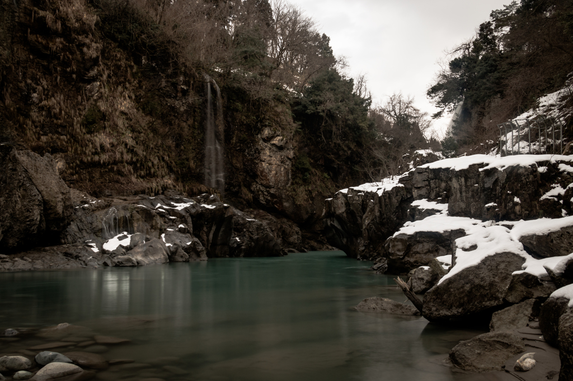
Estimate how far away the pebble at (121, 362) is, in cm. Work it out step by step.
Opposite edges: (108, 362), (134, 360)
True span ≈ 31.4 cm
Apparent span = √((134 − 108)² + (362 − 360)²) = 26 px
Focal length ≈ 410 px
Distance from the camera = focal length × true span / apparent span = 410 × 31.4 / 26 = 495.2 cm
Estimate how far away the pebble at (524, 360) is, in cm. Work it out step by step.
Opposite edges: (515, 363), (535, 363)
True span ≈ 22.1 cm
Apparent span = 535 − 515 = 20 px
Distance from the camera = focal length × true span / apparent span = 410 × 22.1 / 20 = 453.1 cm
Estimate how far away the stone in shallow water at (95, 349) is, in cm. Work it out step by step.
Opposite edges: (83, 349), (107, 348)
True span ≈ 31.7 cm
Apparent span = √((107 − 83)² + (349 − 348)²) = 24 px
Distance from the camera = focal length × true span / apparent span = 410 × 31.7 / 24 = 541.5 cm
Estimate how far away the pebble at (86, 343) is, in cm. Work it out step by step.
Opposite edges: (77, 345), (95, 341)
True span ≈ 25.2 cm
Apparent span = √((95 − 77)² + (345 − 341)²) = 18 px
Distance from the camera = focal length × true span / apparent span = 410 × 25.2 / 18 = 574.0 cm
